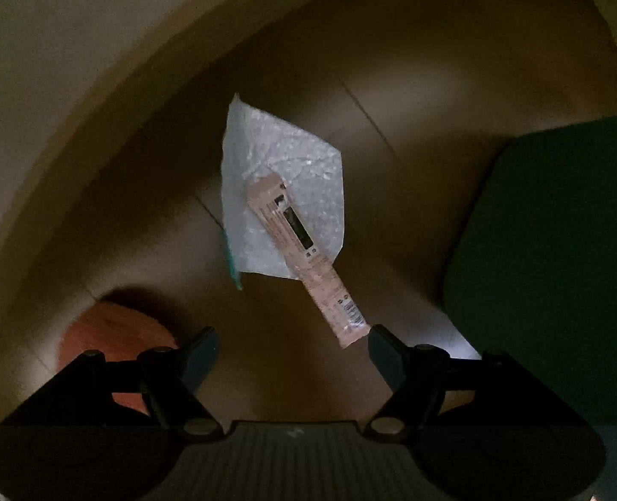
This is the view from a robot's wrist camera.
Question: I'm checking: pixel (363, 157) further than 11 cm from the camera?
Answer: Yes

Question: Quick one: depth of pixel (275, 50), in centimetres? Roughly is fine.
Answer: 18

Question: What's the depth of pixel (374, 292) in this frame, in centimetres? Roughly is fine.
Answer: 22

